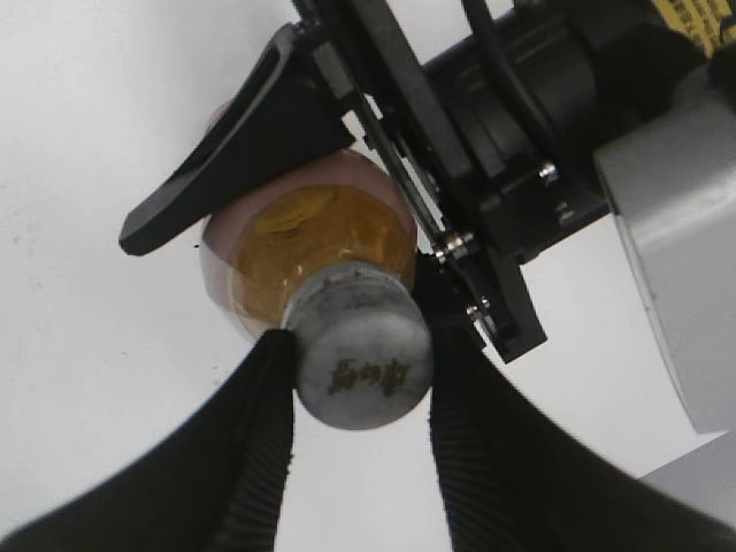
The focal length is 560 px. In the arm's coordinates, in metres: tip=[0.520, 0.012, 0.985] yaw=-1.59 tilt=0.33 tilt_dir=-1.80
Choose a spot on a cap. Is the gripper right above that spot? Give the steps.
Cap: pixel (359, 357)
Where the gripper would land: (365, 373)
Error right in the image ≈ -0.004 m
Error up in the image ≈ 0.011 m
Image right, in the arm's axes = (cos(yaw), sin(yaw)) = (cos(-1.59), sin(-1.59)) = (-0.019, -1.000)
Image up, in the arm's axes = (-sin(yaw), cos(yaw)) = (1.000, -0.019)
Move = error right × image right + error up × image up = -0.004 × (-0.019, -1.000) + 0.011 × (1.000, -0.019) = (0.011, 0.004) m
Target = tip + move = (0.520, 0.012) + (0.011, 0.004) = (0.531, 0.016) m
Length of the move = √(0.011² + 0.004²) = 0.012 m
Lined up (within 0.02 m)? 0.012 < 0.02, so yes
